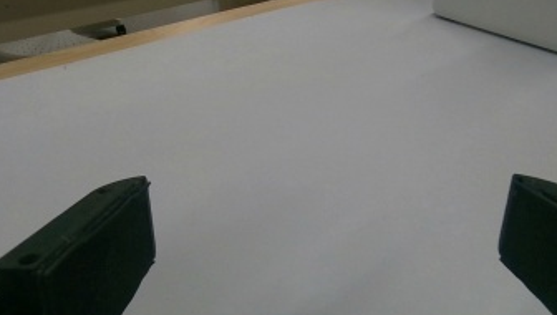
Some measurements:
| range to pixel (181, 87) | 30 cm |
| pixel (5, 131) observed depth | 26 cm |
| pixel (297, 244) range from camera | 18 cm |
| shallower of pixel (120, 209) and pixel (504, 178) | pixel (120, 209) |
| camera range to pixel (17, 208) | 20 cm |
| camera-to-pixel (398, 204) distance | 20 cm |
